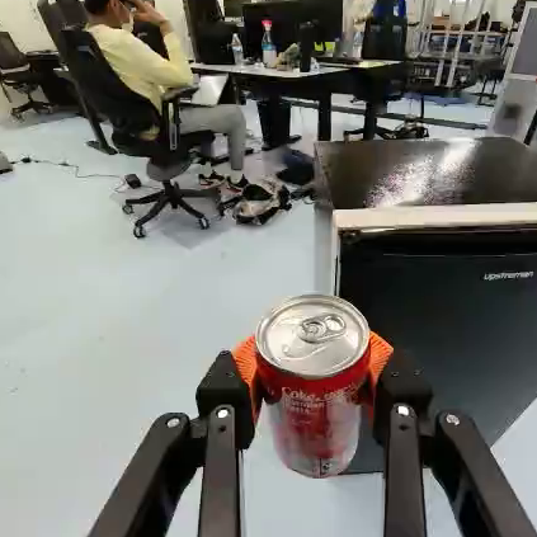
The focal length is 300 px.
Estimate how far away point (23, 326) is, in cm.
132.7
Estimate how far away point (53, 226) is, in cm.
202.6
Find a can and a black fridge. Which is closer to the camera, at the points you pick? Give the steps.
Can: at (311, 339), depth ≈ 14.2 cm
Black fridge: at (481, 253), depth ≈ 40.3 cm
Comparison: 14.2 < 40.3
Answer: can
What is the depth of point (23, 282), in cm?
157.0
